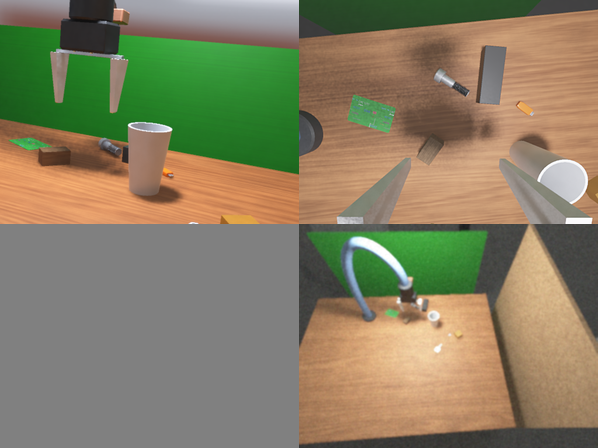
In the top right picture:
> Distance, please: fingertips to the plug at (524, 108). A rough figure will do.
18 cm
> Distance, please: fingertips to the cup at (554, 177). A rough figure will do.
17 cm
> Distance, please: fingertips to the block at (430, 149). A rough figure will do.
9 cm
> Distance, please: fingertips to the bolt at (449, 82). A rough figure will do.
14 cm
